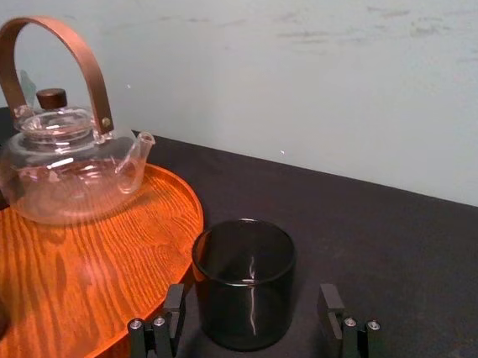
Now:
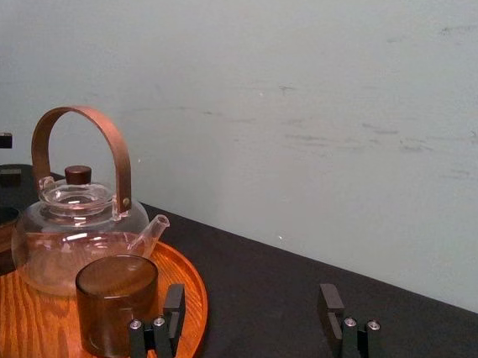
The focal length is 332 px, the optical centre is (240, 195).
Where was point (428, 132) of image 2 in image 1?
[445, 6]
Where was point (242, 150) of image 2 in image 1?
[233, 59]
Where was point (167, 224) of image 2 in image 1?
[153, 142]
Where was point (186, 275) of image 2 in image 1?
[183, 195]
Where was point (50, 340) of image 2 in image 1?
[49, 266]
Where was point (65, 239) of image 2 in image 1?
[49, 167]
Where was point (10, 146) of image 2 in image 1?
out of view
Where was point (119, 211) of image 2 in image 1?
[100, 132]
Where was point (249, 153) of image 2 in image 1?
[241, 62]
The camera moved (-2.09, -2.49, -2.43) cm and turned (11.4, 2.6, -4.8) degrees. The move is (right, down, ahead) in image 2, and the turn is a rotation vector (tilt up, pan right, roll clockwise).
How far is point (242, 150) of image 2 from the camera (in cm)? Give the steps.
Match in image 1: (233, 59)
Lens distortion: small
Corrected for the turn = (233, 59) rotated by (-11.4, -2.6, 4.8) degrees = (227, 130)
Shift in y = 130 - 150 = -20 px
Pixels from centre = 130 - 195 = -65 px
Depth = (focal length · move down - pixels from centre · move ahead) / shift = (332 · (-2.49) - (-65) · (-2.43)) / (-20) = (-826.68 - 157.95) / (-20) = -984.63 / (-20) = 49.2 cm
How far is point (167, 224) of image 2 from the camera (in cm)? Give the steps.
Match in image 1: (153, 142)
Lens distortion: small
Corrected for the turn = (153, 142) rotated by (-11.4, -2.6, 4.8) degrees = (140, 200)
Shift in x = 140 - 167 = -27 px
Pixels from centre = 140 - 240 = -100 px
Depth = (focal length · move right - pixels from centre · move ahead) / shift = (332 · (-2.09) - (-100) · (-2.43)) / (-27) = (-693.88 - 243) / (-27) = -936.88 / (-27) = 34.7 cm
